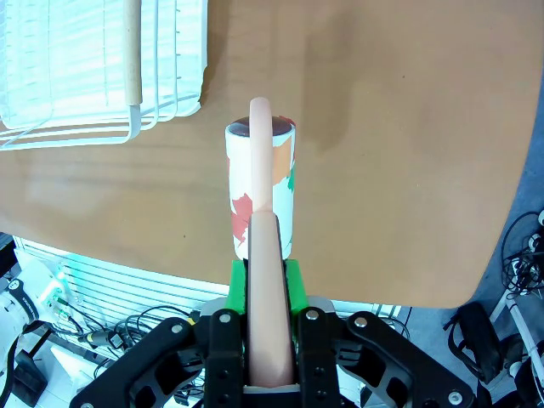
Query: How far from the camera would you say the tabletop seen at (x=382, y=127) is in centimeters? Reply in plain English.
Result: The tabletop seen at (x=382, y=127) sits 32.5 centimetres from the camera.
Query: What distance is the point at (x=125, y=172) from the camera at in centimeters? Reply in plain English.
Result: The range from the camera to the point at (x=125, y=172) is 40.8 centimetres.
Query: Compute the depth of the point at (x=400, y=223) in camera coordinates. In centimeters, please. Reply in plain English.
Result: The point at (x=400, y=223) is at a depth of 37.3 centimetres.
